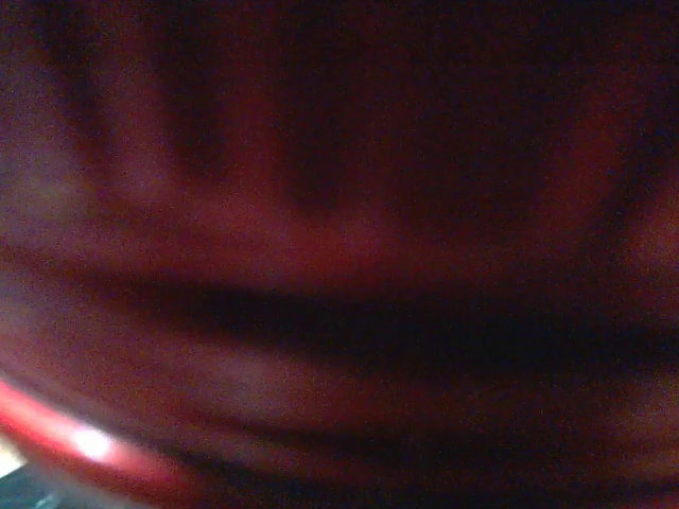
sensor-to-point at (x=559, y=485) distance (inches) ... 1.3
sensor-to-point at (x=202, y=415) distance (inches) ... 1.4
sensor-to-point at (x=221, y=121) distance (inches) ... 1.3
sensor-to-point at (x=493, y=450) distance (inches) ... 1.4
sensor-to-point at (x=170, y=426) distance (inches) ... 1.4
